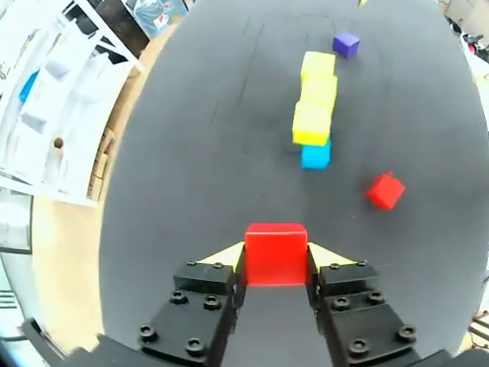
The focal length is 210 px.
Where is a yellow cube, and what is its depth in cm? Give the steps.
Location: (311, 122)
Edge pixels: (308, 144), (314, 105)
Size in the image = sqrt((314 - 308)^2 + (144 - 105)^2) = 39 px
Real size ≈ 3.6 cm
Distance from the camera = focal length * real size / size in the image = 210 * 3.6 / 39 = 19.4 cm
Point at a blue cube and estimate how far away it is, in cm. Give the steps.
Location: (316, 156)
Edge pixels: (302, 154), (330, 154)
Size in the image = 330 - 302 = 28 px
Real size ≈ 3.1 cm
Distance from the camera = focal length * real size / size in the image = 210 * 3.1 / 28 = 23.2 cm
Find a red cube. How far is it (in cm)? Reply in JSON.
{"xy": [386, 191], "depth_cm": 21.2}
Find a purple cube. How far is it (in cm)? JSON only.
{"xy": [346, 43], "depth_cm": 26.7}
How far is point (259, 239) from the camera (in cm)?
9.7
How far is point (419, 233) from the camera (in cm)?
22.0
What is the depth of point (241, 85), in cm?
29.8
